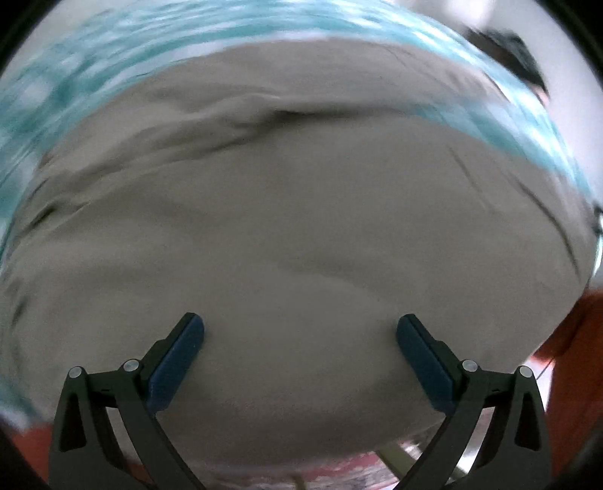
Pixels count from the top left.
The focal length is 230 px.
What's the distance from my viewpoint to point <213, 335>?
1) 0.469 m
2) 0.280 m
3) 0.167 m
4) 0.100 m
4
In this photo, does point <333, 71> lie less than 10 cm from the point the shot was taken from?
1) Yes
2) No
2
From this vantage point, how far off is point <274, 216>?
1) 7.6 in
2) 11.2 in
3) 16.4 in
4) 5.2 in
4
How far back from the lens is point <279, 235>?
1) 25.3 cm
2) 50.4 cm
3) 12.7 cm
3
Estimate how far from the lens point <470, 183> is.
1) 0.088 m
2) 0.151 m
2
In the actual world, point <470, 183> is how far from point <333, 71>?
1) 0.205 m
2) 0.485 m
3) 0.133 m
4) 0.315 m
1
